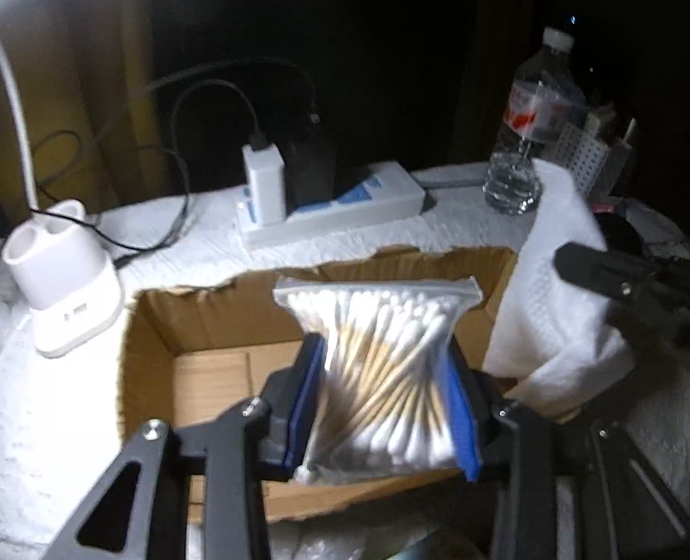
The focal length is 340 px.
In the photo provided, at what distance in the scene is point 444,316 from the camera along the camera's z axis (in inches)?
4.36

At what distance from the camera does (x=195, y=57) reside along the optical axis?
0.35m

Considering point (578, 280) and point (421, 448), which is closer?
point (421, 448)

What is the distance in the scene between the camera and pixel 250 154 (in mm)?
257

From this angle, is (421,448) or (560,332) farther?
(560,332)

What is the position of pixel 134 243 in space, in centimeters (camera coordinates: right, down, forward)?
(-20.4, -3.1, 28.2)

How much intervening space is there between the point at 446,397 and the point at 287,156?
22.8 centimetres

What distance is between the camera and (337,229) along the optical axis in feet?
1.03

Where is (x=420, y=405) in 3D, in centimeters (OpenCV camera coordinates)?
(2.4, 4.2, 10.6)

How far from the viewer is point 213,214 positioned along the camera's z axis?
0.32 meters

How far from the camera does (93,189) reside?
352 mm

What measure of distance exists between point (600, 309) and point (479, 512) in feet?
0.47

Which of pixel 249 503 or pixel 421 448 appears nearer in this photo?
pixel 249 503

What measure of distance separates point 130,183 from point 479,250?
465 mm

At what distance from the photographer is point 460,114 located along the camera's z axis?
2.640 ft

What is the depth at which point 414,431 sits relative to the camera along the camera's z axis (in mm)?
102

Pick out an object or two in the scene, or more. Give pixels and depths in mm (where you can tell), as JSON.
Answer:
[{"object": "open cardboard box", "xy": [203, 322], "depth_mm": 201}, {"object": "water bottle", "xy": [524, 123]}, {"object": "white perforated basket", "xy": [586, 150], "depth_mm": 316}, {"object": "towel", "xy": [551, 289], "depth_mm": 133}]

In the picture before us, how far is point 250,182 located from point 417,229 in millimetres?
168
